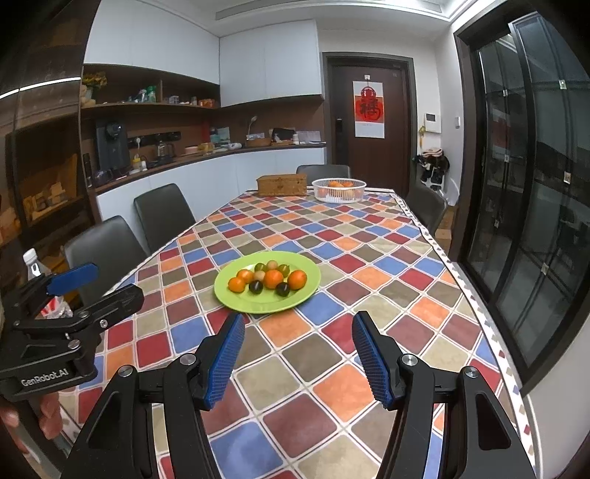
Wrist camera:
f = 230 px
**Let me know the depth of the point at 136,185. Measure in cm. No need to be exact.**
roughly 98 centimetres

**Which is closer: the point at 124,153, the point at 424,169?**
the point at 124,153

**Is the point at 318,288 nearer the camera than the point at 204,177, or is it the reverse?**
the point at 318,288

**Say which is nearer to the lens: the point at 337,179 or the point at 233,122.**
the point at 337,179

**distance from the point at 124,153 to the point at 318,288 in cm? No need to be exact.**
roughly 160 centimetres

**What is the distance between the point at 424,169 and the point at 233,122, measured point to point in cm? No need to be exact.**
roughly 207 centimetres

